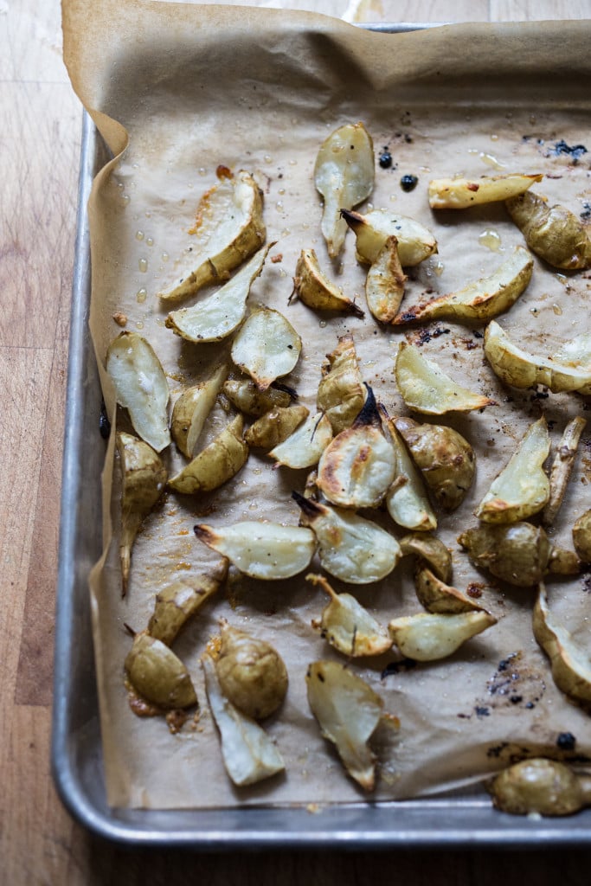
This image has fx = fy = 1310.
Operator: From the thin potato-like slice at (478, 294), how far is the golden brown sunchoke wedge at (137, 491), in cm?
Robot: 18 cm
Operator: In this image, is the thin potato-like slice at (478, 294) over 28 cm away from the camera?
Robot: Yes
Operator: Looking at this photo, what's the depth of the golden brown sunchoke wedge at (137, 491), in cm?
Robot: 57 cm
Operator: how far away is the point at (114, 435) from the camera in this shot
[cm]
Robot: 57 cm
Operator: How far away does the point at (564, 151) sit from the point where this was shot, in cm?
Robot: 65 cm
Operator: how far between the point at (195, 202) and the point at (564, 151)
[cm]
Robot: 18 cm
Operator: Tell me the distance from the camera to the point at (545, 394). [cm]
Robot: 60 cm
